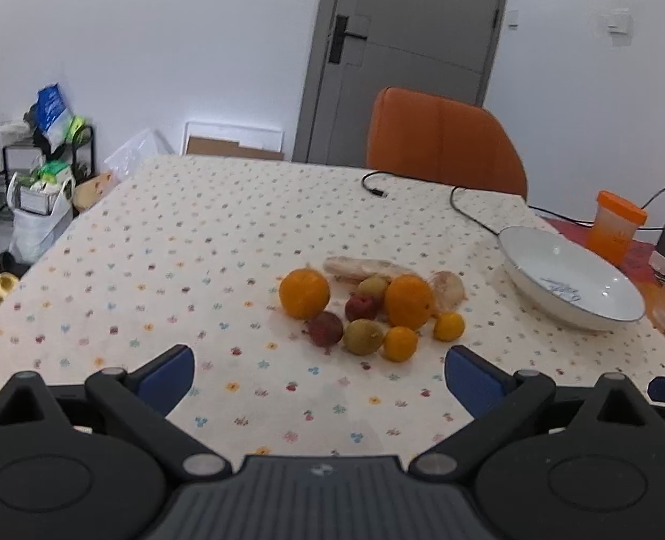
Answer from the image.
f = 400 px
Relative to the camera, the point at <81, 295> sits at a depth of 0.27 m.
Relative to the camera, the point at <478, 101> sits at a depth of 1.77 m.
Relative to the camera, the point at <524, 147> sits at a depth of 1.47 m.
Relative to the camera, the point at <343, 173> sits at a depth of 0.64 m.
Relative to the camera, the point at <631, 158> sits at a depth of 0.91 m.
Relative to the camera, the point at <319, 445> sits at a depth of 0.21 m.
